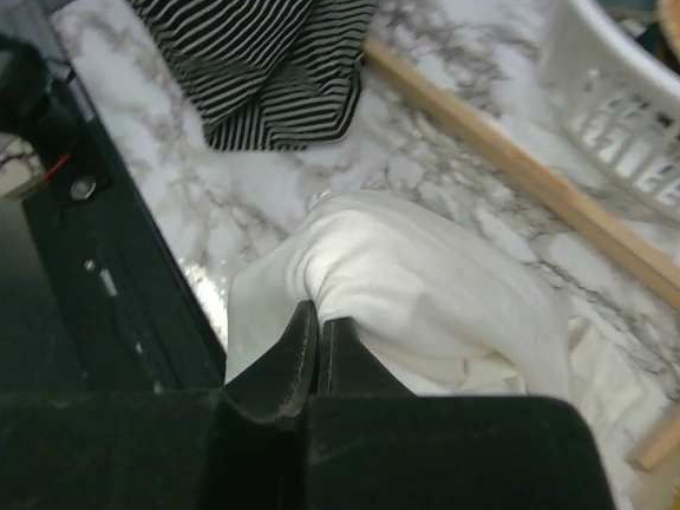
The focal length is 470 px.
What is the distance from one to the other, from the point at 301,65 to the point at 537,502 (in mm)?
546

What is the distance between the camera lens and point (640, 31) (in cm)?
46.1

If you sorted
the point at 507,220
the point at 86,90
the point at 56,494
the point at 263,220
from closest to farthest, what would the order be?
the point at 56,494
the point at 507,220
the point at 263,220
the point at 86,90

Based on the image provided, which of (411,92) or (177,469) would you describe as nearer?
(177,469)

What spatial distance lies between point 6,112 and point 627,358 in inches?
25.32

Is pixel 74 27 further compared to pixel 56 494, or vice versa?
pixel 74 27

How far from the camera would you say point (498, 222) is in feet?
1.51

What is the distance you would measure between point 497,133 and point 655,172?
14.1 cm

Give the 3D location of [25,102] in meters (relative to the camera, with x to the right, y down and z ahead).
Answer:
(-0.328, -0.159, 0.479)

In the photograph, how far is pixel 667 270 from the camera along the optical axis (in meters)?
0.38

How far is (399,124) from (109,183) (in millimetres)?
349

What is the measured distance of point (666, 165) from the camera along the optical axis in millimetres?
386

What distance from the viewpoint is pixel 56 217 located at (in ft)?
1.79

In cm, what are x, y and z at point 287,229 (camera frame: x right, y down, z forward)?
(-5.6, -2.7, 49.4)

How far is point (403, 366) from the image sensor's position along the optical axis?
15.9cm

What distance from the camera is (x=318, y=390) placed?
84mm

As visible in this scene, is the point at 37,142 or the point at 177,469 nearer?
the point at 177,469

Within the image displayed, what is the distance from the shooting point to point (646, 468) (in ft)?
1.15

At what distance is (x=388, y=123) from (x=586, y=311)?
0.28 m

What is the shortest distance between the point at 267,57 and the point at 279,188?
0.457 ft

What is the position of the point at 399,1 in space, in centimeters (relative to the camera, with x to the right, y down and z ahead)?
(7.6, -32.2, 58.2)

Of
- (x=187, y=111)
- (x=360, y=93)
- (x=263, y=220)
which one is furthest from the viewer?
(x=187, y=111)

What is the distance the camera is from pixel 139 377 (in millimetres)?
462
